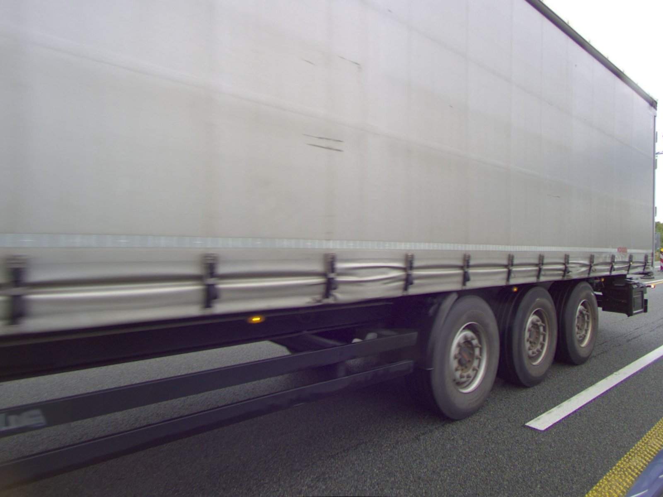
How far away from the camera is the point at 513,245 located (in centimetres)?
378

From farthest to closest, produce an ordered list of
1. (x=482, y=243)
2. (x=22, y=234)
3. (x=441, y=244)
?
(x=482, y=243) > (x=441, y=244) > (x=22, y=234)

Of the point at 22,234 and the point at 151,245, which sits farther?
the point at 151,245

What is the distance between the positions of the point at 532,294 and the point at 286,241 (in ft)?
10.2

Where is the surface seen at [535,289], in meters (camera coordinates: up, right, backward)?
(-0.42, 2.19, -4.34)

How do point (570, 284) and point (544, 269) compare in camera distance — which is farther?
point (570, 284)

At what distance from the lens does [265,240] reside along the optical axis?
2.15 meters

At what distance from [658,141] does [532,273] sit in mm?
4983

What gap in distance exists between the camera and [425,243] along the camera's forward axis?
9.62ft

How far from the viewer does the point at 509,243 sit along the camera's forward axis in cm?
373

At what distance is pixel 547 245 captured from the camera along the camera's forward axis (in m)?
4.25

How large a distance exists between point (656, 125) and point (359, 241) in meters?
7.16

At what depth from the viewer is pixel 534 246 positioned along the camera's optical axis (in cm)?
406

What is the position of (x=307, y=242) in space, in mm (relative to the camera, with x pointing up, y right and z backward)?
(35, -133, -2279)

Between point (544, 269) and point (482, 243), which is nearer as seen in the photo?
point (482, 243)

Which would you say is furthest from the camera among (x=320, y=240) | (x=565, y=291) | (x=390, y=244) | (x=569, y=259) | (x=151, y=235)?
(x=565, y=291)

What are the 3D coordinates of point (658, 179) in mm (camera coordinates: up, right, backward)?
(1138, 5586, -6820)

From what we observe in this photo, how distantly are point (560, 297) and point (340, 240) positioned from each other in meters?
3.71

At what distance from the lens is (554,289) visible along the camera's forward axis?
470 centimetres

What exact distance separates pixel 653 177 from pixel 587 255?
9.81 ft

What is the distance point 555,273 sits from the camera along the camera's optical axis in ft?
14.5

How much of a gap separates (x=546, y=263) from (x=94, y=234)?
13.6ft

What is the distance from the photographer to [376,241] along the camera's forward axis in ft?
8.48
